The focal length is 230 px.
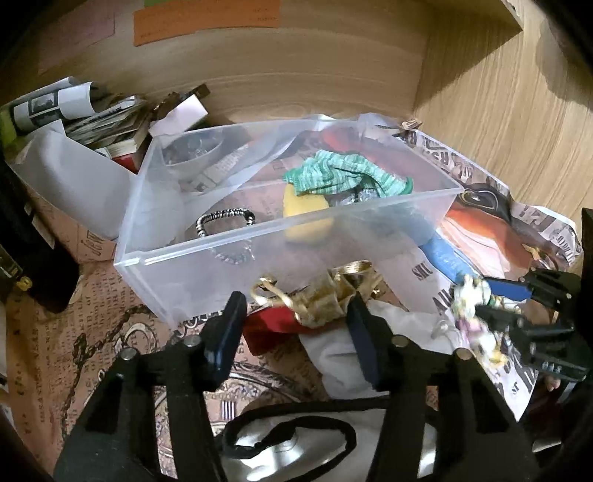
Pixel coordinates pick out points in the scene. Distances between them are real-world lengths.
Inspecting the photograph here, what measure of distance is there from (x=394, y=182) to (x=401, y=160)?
0.08 m

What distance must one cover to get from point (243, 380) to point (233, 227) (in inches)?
5.36

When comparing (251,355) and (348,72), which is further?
(348,72)

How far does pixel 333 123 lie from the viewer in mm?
243

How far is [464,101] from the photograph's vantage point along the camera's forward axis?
0.28m

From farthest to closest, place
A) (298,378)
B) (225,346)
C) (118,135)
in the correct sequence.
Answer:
(118,135) → (298,378) → (225,346)

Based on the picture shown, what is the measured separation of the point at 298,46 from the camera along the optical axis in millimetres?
253

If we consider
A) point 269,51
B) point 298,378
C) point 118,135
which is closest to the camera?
point 298,378

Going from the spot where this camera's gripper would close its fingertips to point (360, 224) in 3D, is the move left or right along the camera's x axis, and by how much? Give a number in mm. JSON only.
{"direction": "right", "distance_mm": 39}

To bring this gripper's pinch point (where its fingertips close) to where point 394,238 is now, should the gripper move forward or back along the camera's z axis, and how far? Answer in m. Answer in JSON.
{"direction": "forward", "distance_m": 0.039}

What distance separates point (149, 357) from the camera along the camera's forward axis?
66 millimetres

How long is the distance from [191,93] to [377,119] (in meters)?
0.35

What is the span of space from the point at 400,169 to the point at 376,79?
24.8cm

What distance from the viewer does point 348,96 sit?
348mm

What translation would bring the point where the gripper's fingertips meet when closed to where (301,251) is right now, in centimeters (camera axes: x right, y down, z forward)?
(0.3, -2.8, 0.1)

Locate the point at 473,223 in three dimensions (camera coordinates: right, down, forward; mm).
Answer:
(233, -21, 234)

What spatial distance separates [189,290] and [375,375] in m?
0.10

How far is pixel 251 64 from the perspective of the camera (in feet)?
0.84

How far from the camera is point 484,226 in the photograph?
0.23 metres

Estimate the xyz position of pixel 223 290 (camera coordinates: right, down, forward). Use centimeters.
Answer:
(-4.4, 3.1, 13.1)

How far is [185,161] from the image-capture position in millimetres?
213

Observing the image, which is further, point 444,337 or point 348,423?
point 444,337

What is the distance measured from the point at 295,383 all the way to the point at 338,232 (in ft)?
0.32

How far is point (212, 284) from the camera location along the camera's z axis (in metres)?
0.12

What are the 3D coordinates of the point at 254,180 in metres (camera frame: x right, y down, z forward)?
(-0.051, -0.070, 0.261)

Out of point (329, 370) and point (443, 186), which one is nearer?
point (329, 370)

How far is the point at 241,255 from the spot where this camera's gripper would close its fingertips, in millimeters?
43
